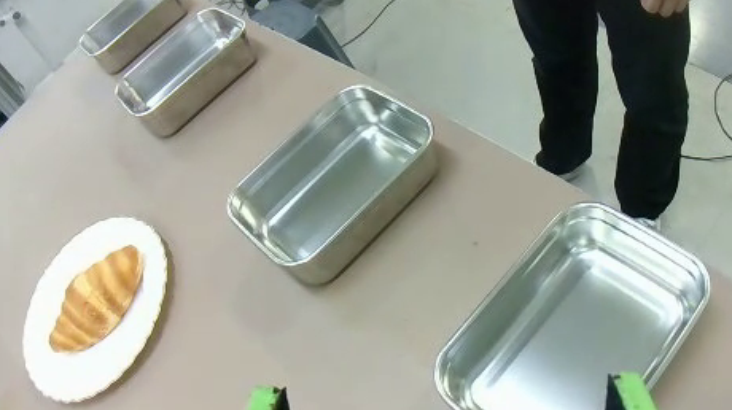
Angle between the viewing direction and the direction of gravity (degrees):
40
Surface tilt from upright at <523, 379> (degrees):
89
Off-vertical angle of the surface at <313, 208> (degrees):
88
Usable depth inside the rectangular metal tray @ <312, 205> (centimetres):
5
